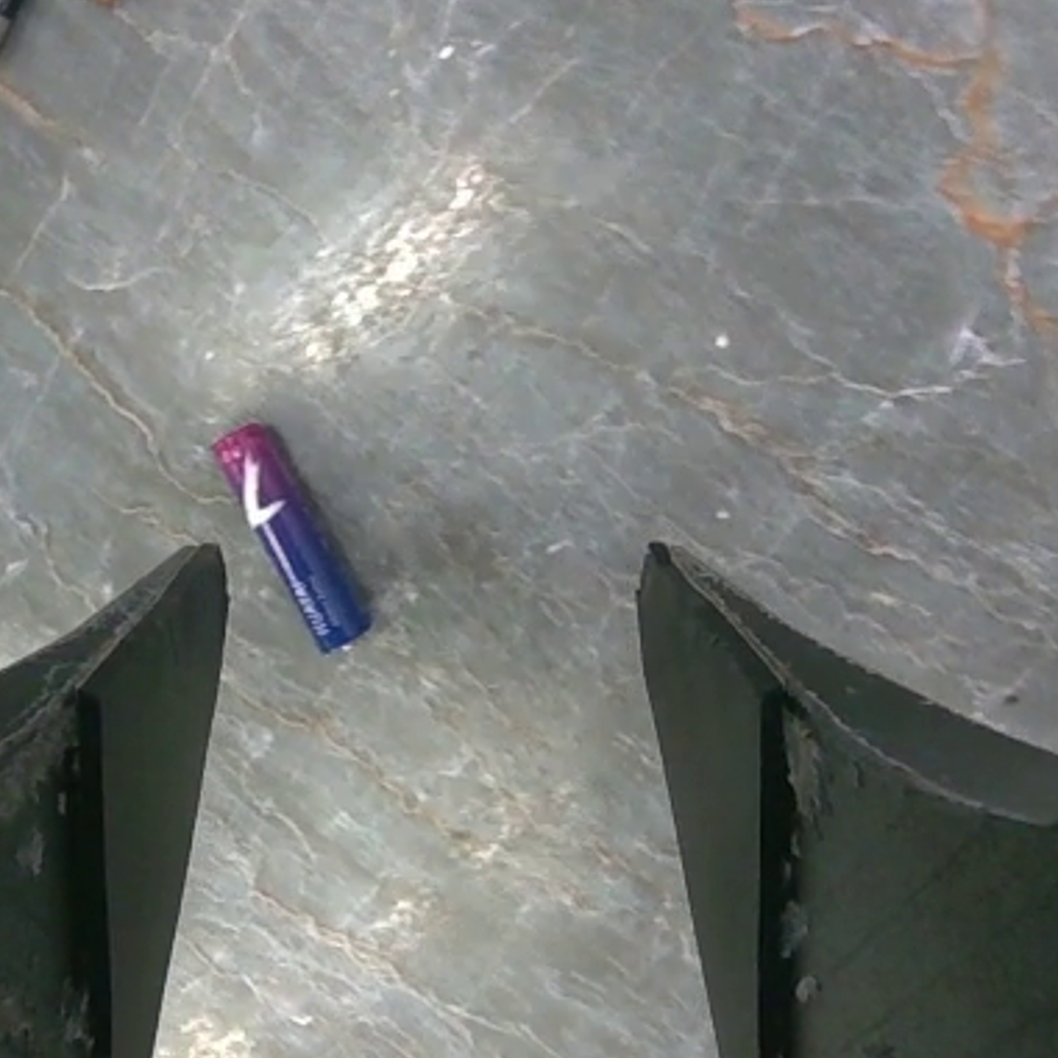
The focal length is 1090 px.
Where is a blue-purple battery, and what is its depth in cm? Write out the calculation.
Position in the image: (254, 460)
Opposite edges: (236, 429), (349, 643)
Apparent size = √((349 - 236)² + (643 - 429)²) = 242 px
Actual size ≈ 4.3 cm
Distance = focal length × actual size / apparent size = 1090 × 4.3 / 242 = 19.4 cm
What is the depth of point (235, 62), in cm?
19.7
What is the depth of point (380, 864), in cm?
20.2
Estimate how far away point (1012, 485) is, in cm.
17.4
